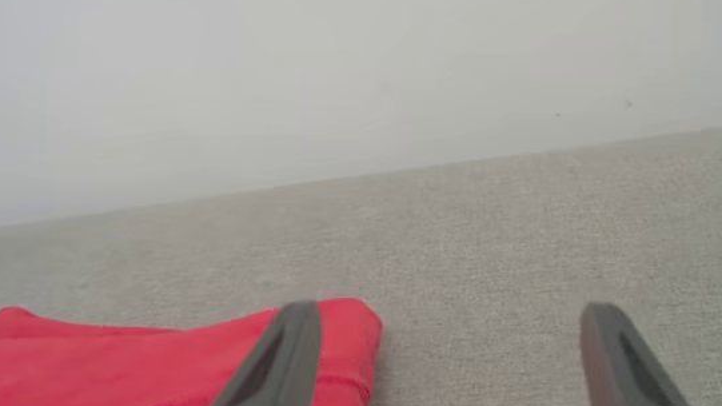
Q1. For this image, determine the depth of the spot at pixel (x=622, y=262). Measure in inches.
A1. Maybe 12.1 inches.

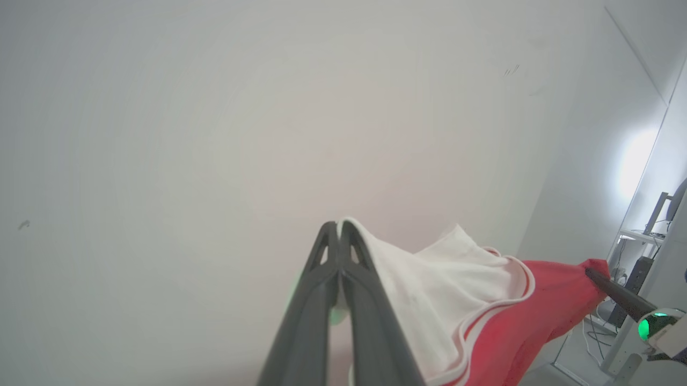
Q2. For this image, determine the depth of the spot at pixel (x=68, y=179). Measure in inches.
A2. Maybe 11.5 inches.

